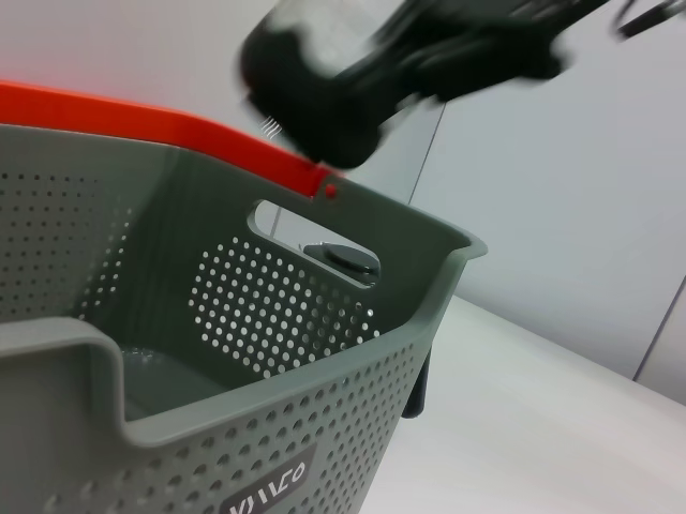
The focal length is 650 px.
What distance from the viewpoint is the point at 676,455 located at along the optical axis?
2.212ft

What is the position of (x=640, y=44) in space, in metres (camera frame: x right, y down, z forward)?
(0.392, -0.281, 0.851)

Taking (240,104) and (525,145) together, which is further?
(525,145)

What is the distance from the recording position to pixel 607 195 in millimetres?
896

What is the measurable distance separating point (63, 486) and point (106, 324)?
34.4 centimetres

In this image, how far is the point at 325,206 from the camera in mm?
446

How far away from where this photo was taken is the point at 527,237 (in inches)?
37.33

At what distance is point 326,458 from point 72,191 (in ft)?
0.828

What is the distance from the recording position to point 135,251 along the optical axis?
485mm

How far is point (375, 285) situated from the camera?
42.5 centimetres

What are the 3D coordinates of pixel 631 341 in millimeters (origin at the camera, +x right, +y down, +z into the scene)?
(409, 110, 913)

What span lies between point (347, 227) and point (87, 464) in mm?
290

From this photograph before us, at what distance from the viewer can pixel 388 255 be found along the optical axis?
16.51 inches

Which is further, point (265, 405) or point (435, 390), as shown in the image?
point (435, 390)

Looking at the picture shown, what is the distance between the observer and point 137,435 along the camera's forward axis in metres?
0.169

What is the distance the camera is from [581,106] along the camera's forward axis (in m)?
0.891

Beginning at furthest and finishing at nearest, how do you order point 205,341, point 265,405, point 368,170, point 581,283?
1. point 581,283
2. point 368,170
3. point 205,341
4. point 265,405

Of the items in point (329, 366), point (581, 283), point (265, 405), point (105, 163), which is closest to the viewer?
point (265, 405)

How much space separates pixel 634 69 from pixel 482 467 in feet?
1.953

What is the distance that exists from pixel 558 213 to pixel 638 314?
17.4 cm

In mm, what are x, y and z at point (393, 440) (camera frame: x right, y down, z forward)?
(46, 144, 526)

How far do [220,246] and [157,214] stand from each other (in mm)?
52

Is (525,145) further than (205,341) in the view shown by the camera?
Yes
